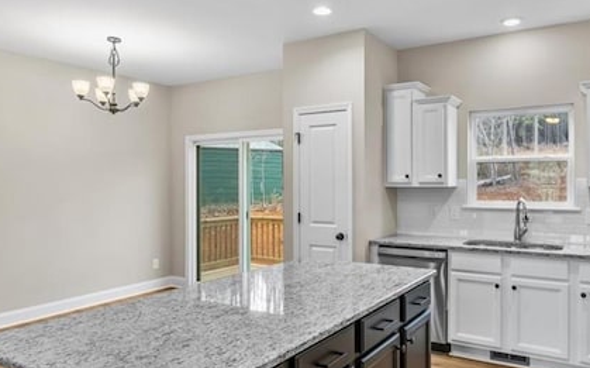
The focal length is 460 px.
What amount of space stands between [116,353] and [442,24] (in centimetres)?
360

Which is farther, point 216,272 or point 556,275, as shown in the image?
point 216,272

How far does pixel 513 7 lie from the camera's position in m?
3.49

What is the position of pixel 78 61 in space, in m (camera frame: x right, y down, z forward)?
(-2.36, -1.34, 5.42)

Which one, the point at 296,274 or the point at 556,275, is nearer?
the point at 296,274

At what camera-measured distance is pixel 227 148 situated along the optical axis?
631cm

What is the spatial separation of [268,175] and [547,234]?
3399mm

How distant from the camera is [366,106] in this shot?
4.03 metres

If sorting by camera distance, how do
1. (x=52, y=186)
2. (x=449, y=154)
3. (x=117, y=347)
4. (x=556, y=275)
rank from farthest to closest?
(x=52, y=186) → (x=449, y=154) → (x=556, y=275) → (x=117, y=347)

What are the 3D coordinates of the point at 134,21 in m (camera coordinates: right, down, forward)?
(-1.34, -1.36, 4.13)

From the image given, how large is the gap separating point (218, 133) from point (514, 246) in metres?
3.97

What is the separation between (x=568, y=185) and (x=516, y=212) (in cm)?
48

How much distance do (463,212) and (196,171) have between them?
379cm

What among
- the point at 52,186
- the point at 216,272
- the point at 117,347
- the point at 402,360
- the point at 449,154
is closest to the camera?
the point at 117,347

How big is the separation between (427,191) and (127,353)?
3.52 meters

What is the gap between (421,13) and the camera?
12.1ft

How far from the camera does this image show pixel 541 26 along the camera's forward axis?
3.84 m

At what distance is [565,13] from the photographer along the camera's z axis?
355 cm

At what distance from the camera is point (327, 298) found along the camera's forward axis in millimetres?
1967

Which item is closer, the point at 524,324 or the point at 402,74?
the point at 524,324

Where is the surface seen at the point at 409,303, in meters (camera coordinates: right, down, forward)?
(0.58, 0.61, 2.28)

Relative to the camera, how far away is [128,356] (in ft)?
4.46

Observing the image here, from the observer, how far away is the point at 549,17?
365cm
